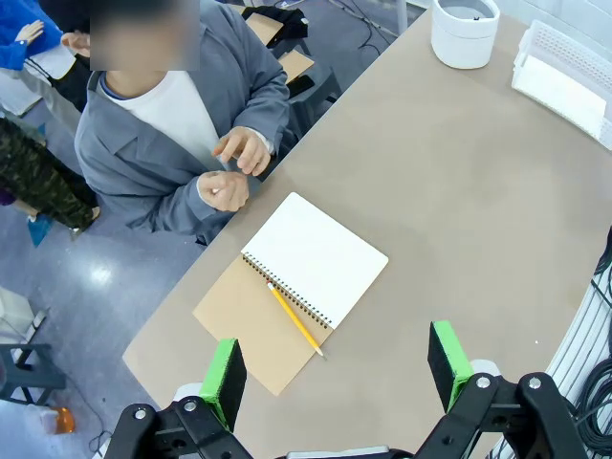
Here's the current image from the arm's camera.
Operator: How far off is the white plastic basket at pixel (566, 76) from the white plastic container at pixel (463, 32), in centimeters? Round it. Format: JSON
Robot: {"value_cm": 31}
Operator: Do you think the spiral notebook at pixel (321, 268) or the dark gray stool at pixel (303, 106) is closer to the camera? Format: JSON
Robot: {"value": "spiral notebook"}
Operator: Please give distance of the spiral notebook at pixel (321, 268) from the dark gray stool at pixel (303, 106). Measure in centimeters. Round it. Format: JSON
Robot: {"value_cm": 96}
